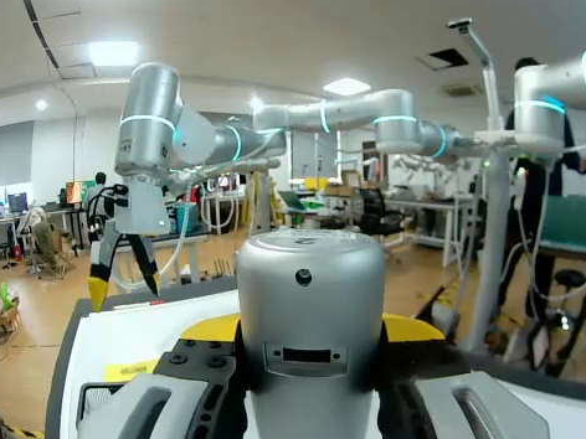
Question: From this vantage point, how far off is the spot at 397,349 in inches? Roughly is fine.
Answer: Approx. 3 inches

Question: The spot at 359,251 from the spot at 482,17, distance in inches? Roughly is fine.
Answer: Approx. 113 inches

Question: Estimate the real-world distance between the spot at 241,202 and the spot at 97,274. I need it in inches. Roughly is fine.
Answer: Approx. 176 inches

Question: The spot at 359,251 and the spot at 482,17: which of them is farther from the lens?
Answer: The spot at 482,17

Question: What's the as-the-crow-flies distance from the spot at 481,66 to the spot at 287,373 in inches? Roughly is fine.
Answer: Approx. 155 inches

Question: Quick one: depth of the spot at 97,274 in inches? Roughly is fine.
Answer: Approx. 11 inches

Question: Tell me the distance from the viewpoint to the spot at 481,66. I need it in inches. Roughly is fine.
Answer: Approx. 93 inches

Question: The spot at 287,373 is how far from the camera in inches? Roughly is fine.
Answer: Approx. 3 inches

